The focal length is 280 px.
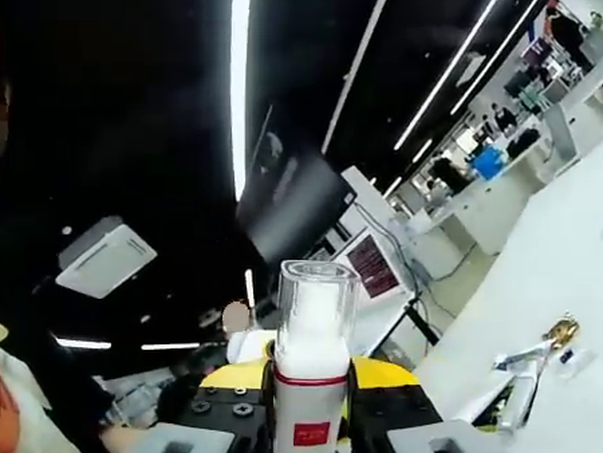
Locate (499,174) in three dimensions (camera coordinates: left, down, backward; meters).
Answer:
(-1.847, -0.503, -2.164)

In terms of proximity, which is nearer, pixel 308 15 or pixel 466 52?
pixel 308 15

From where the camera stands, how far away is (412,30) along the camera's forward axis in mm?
2864

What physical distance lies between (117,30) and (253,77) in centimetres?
139.2

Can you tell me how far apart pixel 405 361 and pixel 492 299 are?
5.321ft

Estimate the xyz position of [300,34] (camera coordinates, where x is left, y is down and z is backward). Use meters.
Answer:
(0.021, -1.778, -2.185)

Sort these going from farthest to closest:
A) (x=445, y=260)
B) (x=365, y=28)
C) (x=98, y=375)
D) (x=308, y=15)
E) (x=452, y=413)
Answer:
(x=98, y=375) → (x=445, y=260) → (x=365, y=28) → (x=308, y=15) → (x=452, y=413)

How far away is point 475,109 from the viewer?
15.669 feet

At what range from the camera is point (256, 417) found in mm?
67

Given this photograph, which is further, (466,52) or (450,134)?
(450,134)

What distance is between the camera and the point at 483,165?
2374 mm

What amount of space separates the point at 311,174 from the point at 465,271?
3.217 metres

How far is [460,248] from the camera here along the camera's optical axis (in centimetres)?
360.8

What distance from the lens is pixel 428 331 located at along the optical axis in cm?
86.7

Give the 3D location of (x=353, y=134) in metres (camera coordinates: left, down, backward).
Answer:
(-0.846, -1.529, -4.486)

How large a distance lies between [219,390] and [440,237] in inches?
159.47

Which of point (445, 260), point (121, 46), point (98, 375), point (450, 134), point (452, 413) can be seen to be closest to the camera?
point (452, 413)

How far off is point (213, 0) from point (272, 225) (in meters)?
1.704

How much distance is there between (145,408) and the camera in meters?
3.767

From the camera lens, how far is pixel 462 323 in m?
0.619

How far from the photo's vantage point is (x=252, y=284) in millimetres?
5163

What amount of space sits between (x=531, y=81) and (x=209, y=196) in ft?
19.162

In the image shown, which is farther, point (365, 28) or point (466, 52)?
point (466, 52)
